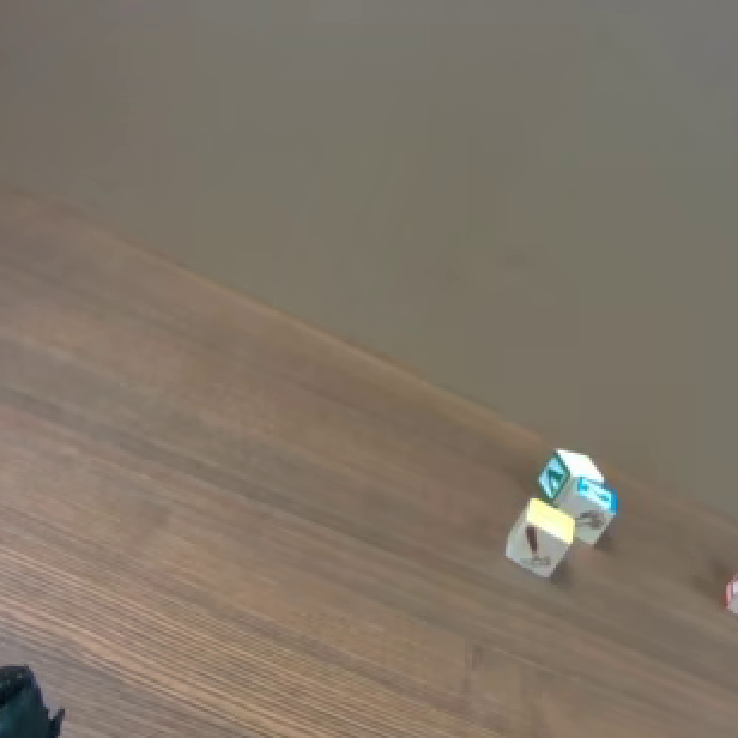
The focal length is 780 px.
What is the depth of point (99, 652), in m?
0.296
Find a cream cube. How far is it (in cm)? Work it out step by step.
Pixel: (540, 537)
Endpoints: (523, 567), (556, 511)
Size in pixels = √((556 - 523)² + (567 - 511)²) = 65 px
Physical size ≈ 3.9 cm
Distance = focal length · physical size / size in pixels = 780 · 3.9 / 65 = 46.8 cm
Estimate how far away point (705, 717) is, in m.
0.426
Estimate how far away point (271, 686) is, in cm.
31.8
